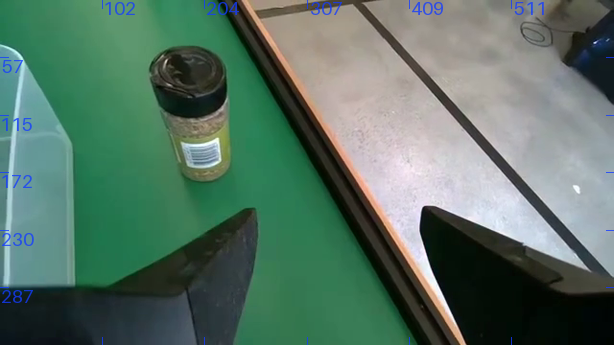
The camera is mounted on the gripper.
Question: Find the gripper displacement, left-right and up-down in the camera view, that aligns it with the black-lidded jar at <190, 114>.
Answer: 3.2 inches left and 0.8 inches up

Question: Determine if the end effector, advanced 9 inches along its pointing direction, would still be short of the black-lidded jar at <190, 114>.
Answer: no

